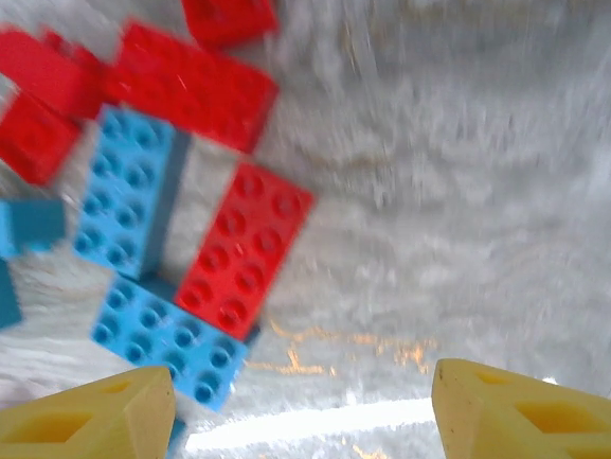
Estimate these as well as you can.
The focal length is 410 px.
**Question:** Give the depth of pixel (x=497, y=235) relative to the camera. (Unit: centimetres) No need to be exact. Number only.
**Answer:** 16

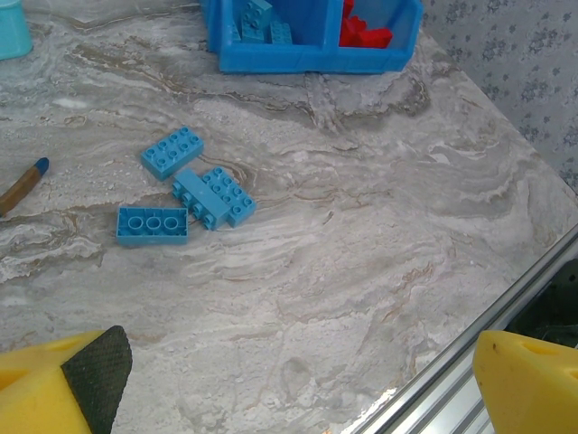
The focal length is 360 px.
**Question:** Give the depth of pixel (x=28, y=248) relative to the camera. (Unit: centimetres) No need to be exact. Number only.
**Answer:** 31

